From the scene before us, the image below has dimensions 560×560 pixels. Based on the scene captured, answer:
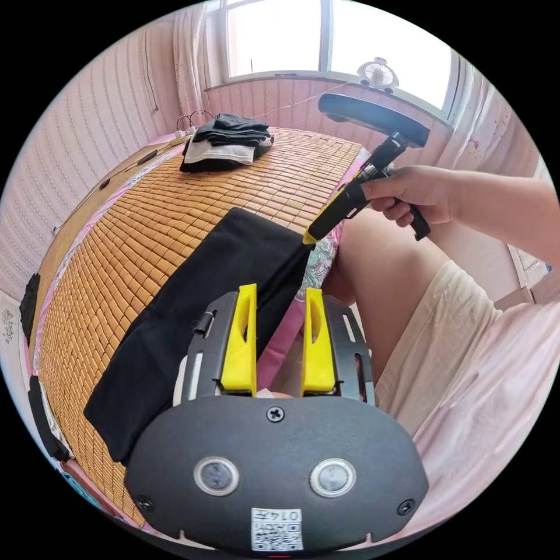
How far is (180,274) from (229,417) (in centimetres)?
28.3

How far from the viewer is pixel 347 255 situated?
33.7 cm

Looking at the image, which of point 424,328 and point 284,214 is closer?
point 424,328

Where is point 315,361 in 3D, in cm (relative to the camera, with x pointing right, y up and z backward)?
(1.6, -3.5, -7.0)

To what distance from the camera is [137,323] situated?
0.239m

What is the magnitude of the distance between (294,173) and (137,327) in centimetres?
56.9

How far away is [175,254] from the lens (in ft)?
1.030

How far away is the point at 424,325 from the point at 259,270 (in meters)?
0.248

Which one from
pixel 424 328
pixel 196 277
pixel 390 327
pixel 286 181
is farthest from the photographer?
pixel 286 181

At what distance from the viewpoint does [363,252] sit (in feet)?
0.963

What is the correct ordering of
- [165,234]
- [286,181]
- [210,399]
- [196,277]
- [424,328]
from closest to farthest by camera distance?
1. [210,399]
2. [424,328]
3. [196,277]
4. [165,234]
5. [286,181]

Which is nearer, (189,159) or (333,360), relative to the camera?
(333,360)

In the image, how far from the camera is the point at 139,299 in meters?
0.271

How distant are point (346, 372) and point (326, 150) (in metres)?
0.808

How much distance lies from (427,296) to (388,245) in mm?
115

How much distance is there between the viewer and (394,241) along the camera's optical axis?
0.240 meters

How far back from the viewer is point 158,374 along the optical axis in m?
0.204

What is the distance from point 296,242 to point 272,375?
0.748 ft

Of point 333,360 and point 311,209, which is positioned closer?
point 333,360

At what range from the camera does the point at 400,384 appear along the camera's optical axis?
0.159 metres

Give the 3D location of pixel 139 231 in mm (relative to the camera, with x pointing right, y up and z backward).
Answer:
(-423, 160, -361)

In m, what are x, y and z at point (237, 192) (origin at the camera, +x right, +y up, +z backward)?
(-0.122, 0.252, -0.398)

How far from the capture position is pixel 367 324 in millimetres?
265
